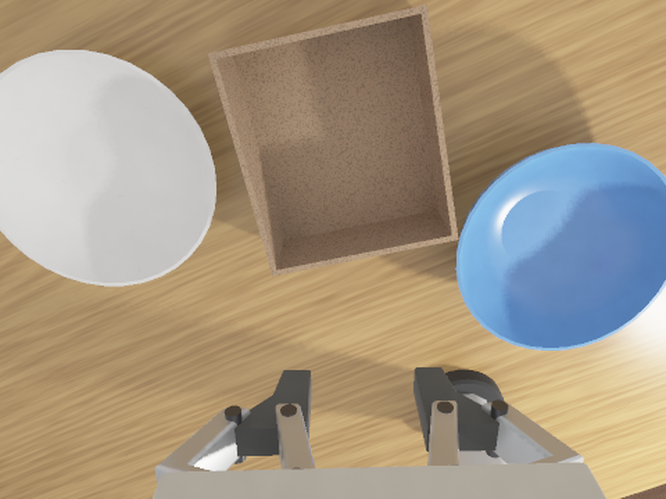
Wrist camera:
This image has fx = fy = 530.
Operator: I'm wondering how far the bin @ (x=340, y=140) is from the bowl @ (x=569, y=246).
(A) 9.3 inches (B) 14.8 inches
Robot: (A) 9.3 inches
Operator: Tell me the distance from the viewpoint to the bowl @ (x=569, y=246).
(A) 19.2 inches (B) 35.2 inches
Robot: (A) 19.2 inches
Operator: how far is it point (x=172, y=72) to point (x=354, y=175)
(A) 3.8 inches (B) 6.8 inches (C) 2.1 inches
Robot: (B) 6.8 inches
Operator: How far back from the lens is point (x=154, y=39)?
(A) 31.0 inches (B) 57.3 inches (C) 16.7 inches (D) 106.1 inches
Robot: (C) 16.7 inches
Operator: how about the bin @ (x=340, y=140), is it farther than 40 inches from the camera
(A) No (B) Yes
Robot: (A) No
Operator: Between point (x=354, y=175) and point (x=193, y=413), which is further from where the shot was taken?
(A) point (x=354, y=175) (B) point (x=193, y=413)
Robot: (B) point (x=193, y=413)
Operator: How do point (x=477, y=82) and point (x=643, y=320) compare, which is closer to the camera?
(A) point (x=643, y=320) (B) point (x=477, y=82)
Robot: (B) point (x=477, y=82)
